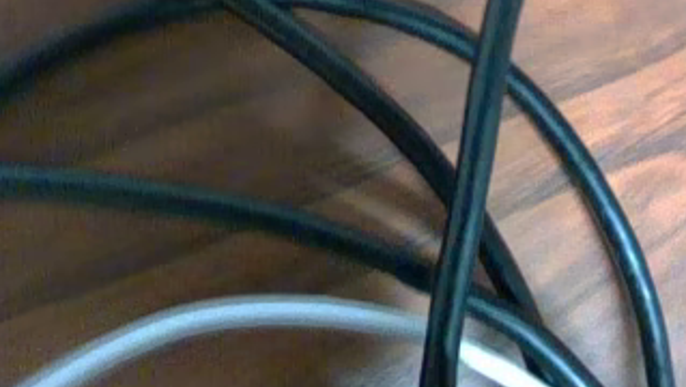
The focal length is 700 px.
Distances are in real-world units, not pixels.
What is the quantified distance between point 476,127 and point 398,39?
21 millimetres

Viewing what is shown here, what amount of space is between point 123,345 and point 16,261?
0.019m

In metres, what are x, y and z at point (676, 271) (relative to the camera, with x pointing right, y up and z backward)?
(0.061, -0.014, -0.120)

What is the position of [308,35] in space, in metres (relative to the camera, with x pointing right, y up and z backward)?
(-0.005, 0.024, -0.109)

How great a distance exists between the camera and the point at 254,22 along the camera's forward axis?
4.28 inches

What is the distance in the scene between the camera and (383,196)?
11.3 cm

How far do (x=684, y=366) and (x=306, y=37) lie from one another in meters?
0.089

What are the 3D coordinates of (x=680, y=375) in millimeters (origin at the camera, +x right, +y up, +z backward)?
(62, -33, -120)

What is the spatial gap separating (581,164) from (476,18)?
1.19 inches

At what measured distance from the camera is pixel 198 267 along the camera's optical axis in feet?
0.359

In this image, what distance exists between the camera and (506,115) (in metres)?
0.115

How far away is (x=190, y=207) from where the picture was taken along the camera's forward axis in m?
0.107

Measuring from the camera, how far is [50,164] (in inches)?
4.20

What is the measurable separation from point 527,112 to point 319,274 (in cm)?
4.4

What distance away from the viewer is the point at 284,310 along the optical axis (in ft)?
0.361

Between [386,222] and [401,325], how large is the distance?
1.7 cm

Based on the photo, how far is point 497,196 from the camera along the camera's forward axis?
0.379 ft

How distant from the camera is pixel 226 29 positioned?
0.110 meters
